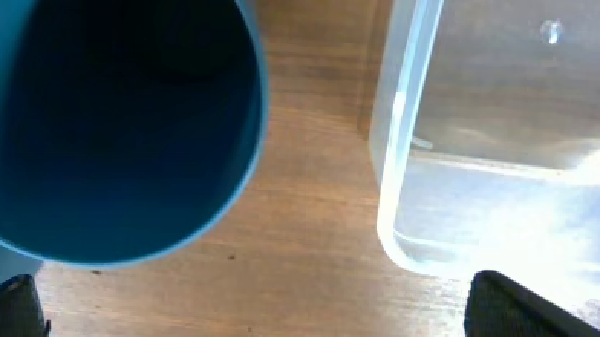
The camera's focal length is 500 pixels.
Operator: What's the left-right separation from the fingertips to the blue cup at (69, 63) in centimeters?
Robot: left 7.6 cm
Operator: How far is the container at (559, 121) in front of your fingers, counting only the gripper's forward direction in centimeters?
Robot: 18.1 cm
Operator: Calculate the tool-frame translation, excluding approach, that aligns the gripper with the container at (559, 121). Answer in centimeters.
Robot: right 17.0 cm, down 5.0 cm
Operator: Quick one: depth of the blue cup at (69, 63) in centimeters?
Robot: 20.0 cm
